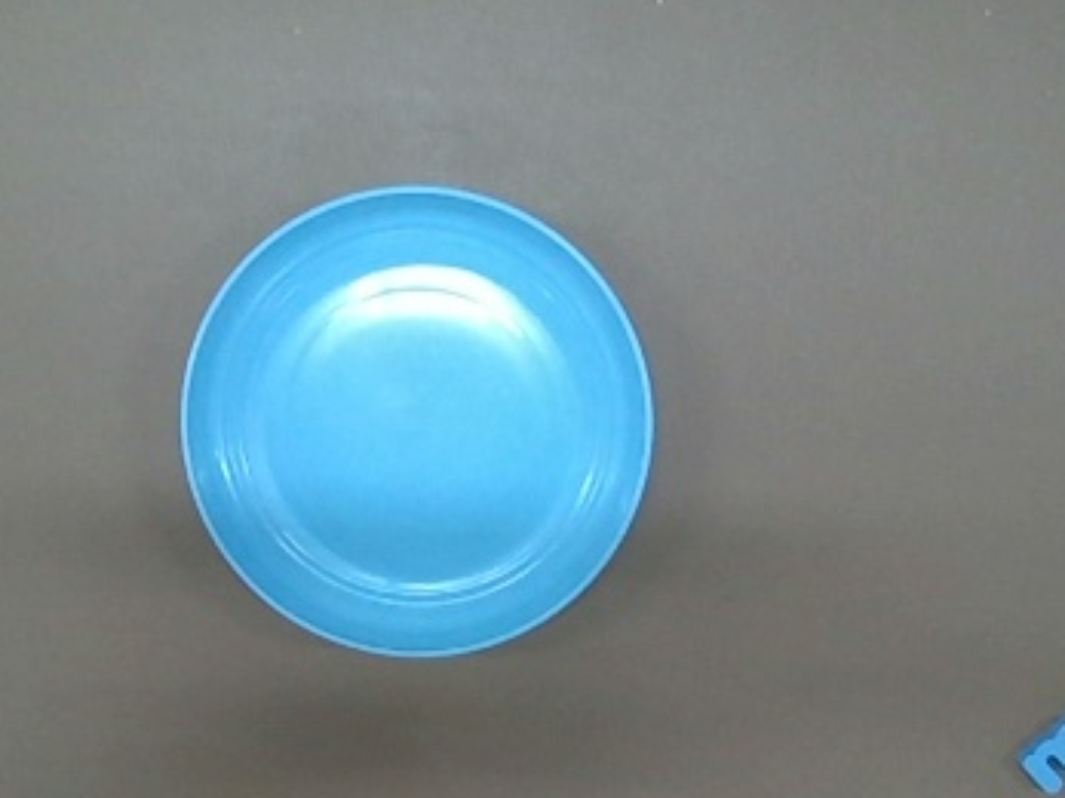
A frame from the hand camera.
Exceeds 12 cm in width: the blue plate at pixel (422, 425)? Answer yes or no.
Yes
